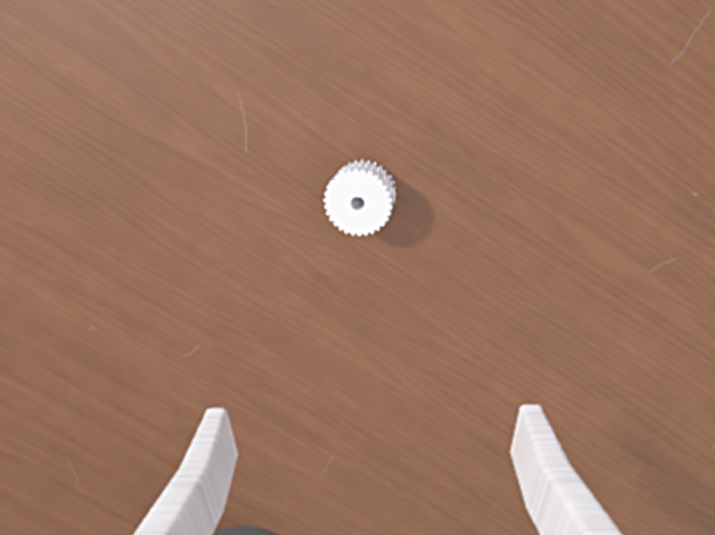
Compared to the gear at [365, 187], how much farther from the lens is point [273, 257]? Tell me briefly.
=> Just about 4.8 centimetres.
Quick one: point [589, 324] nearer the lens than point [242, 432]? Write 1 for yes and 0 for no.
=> 1
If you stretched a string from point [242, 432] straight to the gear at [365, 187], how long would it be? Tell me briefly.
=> ~20.4 centimetres
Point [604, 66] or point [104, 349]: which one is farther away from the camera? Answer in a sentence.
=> My answer is point [104, 349].
